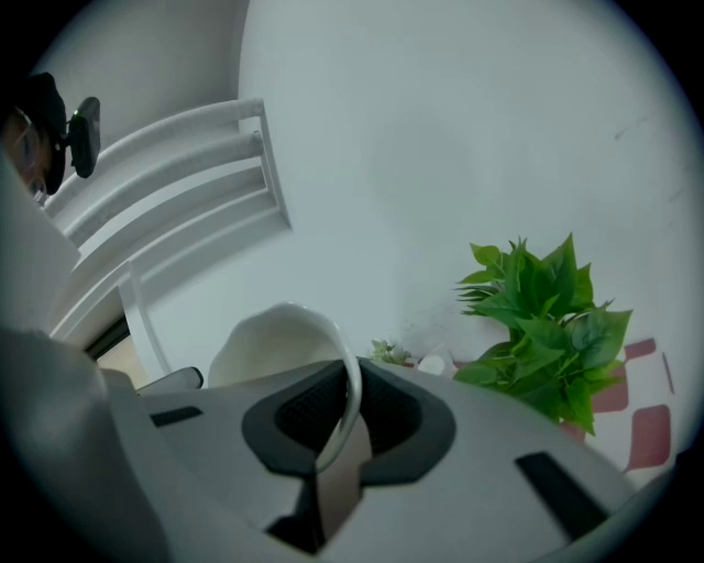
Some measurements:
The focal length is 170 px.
How far does the camera sit from the point at 486,313? A rough figure will do.
Somewhere near 7 in.

Work out how far the point at 222,335 is from the camera's viewpoint. A rough figure will do.
23 in, roughly.

The point at 430,188 or the cup at 279,343, which one's closer?
I'd say the cup at 279,343.

